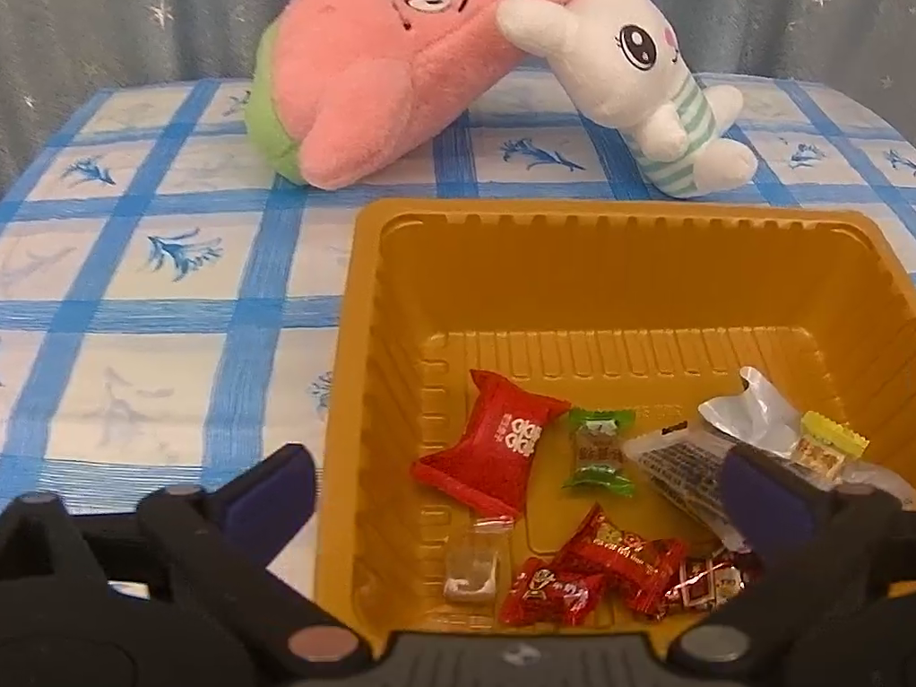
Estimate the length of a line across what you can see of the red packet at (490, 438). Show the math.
Physical size: about 5.5 cm
Opposite edges: (460, 504), (515, 385)
Size in pixels = sqrt((515 - 460)^2 + (504 - 385)^2) = 131 px
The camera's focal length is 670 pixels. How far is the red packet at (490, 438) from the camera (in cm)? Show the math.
Distance = focal length * physical size / size in pixels = 670 * 5.5 / 131 = 28.1 cm
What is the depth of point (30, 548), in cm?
7.1
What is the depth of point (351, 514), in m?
0.195
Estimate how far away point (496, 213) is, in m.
0.307
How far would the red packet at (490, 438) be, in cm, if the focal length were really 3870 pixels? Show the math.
Distance = focal length * physical size / size in pixels = 3870 * 5.5 / 131 = 162.5 cm
